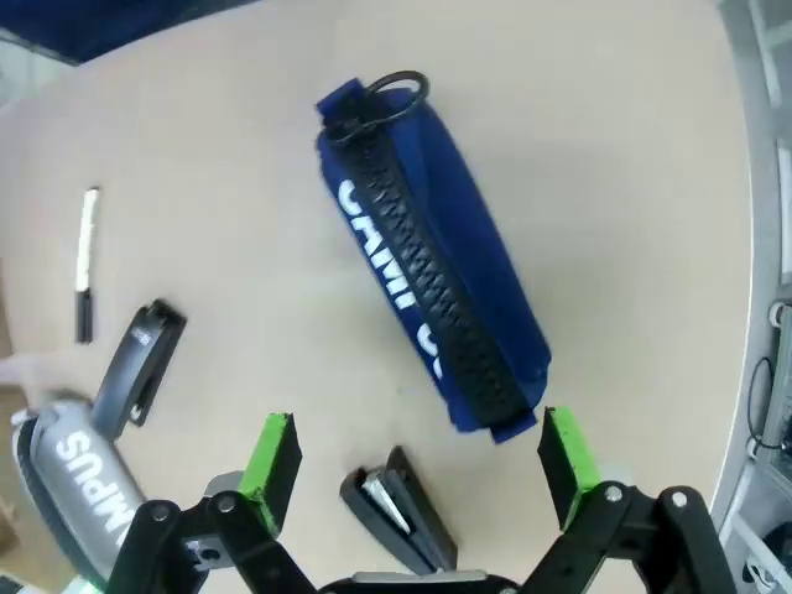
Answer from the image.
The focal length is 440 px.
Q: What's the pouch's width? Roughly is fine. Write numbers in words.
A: Eight centimetres.
